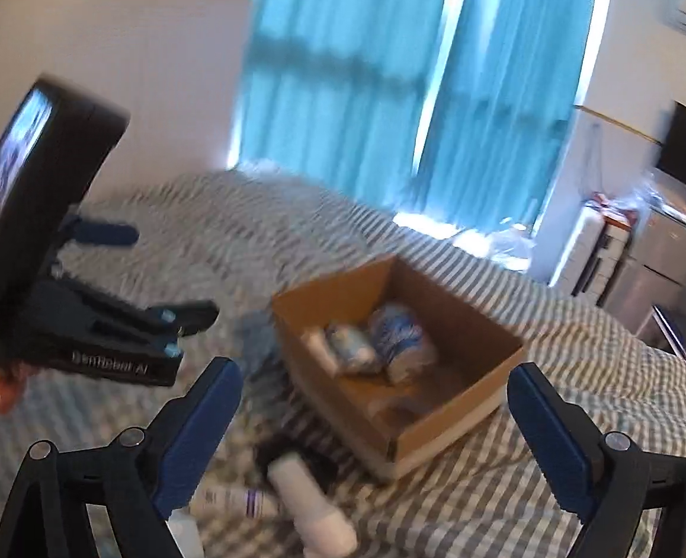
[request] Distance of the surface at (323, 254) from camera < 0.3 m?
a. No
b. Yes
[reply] a
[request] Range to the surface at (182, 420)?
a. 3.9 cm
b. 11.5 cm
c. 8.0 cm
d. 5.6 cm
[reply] c
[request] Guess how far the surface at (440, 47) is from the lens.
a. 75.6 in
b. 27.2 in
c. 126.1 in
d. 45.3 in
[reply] a
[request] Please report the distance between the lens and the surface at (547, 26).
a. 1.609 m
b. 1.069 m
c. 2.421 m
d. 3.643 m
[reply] a
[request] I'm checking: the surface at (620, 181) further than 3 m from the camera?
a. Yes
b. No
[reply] b
